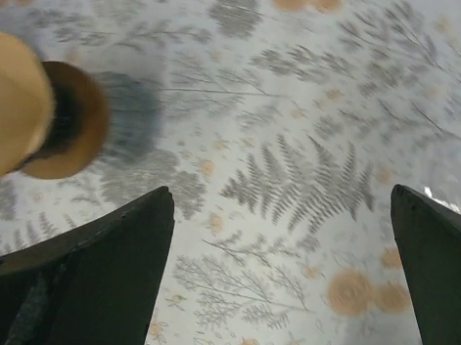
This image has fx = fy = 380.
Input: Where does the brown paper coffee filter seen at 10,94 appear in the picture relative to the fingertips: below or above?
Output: Above.
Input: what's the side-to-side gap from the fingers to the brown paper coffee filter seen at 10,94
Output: Left by 18.7 cm.
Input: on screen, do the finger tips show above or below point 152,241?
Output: Above.
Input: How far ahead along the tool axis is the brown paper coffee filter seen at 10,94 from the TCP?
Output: About 11.6 cm.
